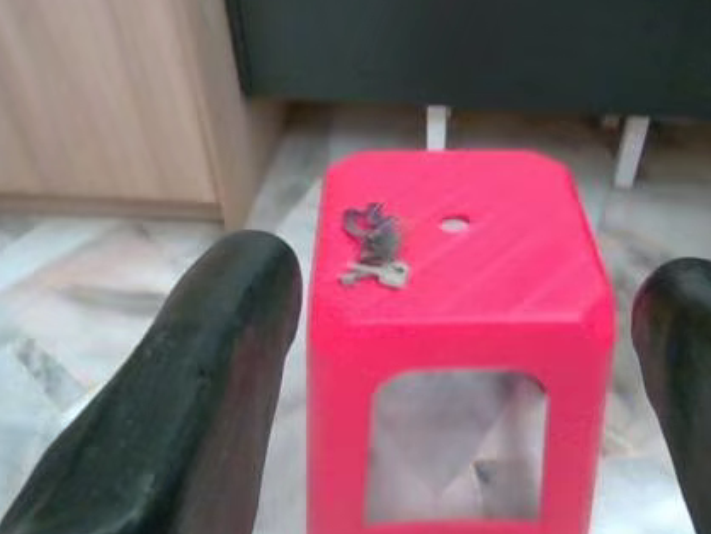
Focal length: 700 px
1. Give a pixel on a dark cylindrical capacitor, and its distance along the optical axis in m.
No dark cylindrical capacitor in view
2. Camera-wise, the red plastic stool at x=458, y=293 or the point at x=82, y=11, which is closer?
The red plastic stool at x=458, y=293
